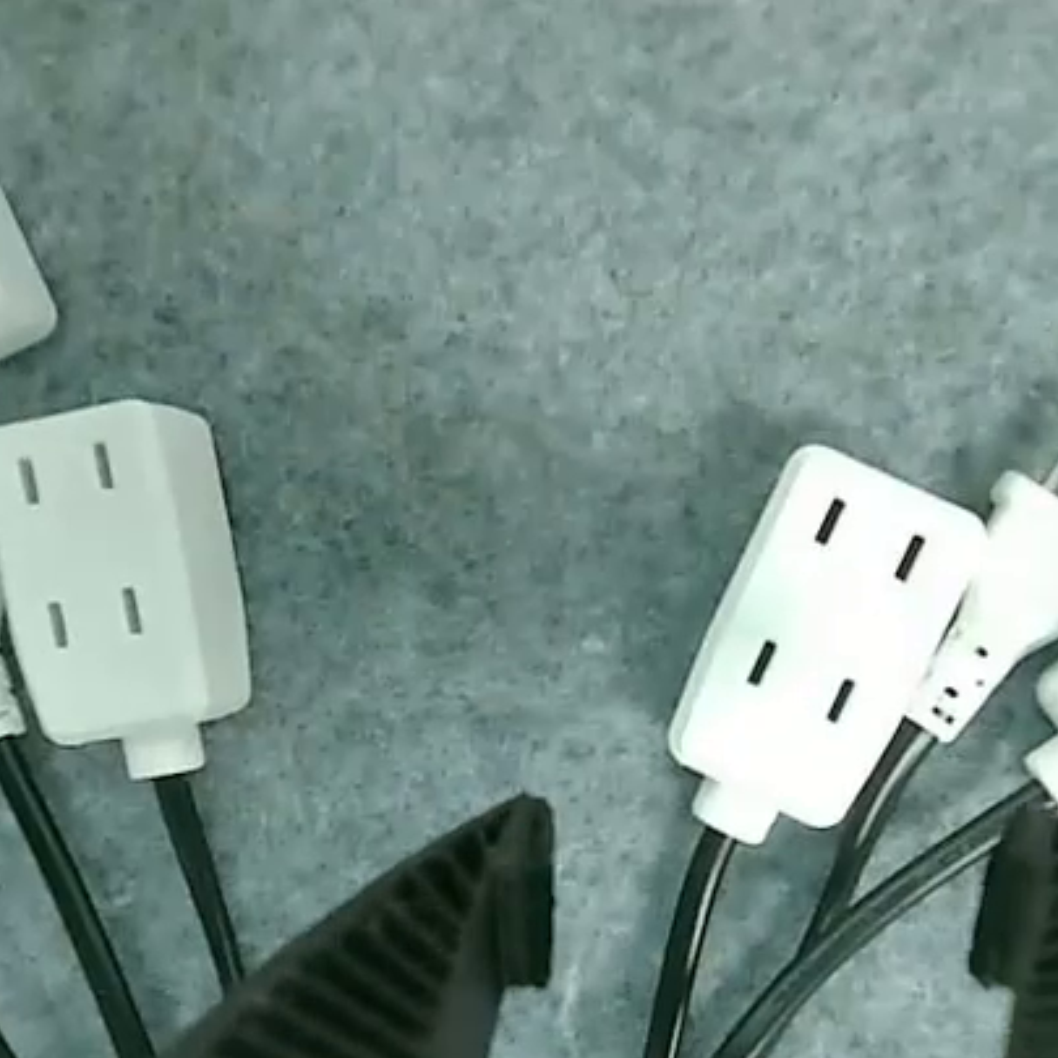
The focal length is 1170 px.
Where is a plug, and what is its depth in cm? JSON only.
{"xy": [850, 581], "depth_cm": 15.9}
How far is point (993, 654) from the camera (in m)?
0.169
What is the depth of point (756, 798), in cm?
16.7
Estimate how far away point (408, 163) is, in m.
0.183
